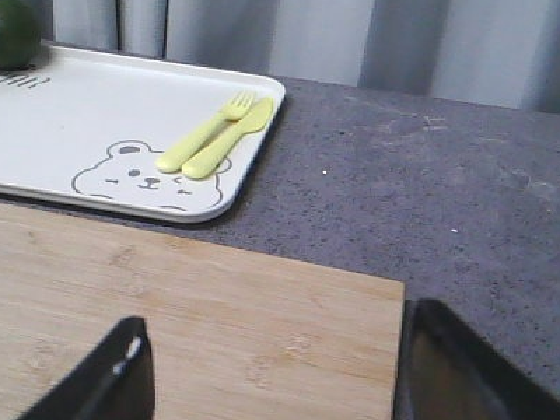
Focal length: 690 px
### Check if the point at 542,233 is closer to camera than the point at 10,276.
No.

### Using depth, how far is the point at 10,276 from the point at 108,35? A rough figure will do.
43 cm.

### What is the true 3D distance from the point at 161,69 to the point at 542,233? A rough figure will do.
41 cm.

